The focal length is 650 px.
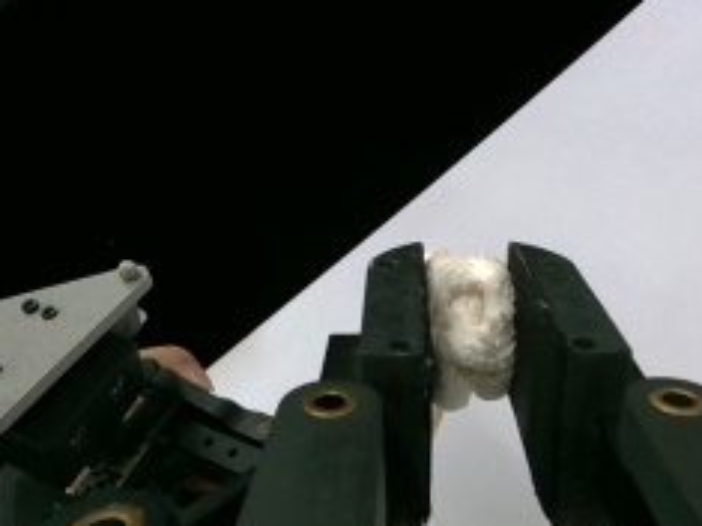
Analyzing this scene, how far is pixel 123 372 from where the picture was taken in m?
0.187

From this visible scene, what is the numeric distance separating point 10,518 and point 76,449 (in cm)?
3.3

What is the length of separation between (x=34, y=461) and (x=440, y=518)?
0.501 feet

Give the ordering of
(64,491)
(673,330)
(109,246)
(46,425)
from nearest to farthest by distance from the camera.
(46,425), (64,491), (673,330), (109,246)

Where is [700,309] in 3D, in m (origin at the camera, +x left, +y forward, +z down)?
(-0.139, 0.245, 0.018)

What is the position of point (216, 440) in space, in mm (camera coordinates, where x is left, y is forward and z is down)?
(44, 220, 59)

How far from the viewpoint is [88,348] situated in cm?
16.6

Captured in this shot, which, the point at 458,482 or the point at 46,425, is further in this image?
the point at 458,482

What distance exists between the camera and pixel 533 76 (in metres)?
1.066

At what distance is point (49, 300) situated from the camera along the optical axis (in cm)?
17.3

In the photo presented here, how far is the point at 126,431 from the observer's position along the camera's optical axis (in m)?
0.202

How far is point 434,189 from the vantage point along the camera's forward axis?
492 millimetres

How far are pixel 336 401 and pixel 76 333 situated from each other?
0.112 m

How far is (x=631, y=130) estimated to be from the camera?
14.67 inches

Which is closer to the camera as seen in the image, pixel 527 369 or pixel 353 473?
pixel 353 473

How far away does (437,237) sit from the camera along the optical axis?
1.418ft

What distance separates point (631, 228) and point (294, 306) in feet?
0.869

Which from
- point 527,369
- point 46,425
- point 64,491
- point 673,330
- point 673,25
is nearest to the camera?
point 527,369

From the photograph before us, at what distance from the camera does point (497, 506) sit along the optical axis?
0.794 feet

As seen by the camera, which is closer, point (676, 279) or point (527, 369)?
point (527, 369)

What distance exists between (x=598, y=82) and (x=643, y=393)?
1.409 ft

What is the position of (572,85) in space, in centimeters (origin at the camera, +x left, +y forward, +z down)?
(-16.6, 47.2, -13.3)
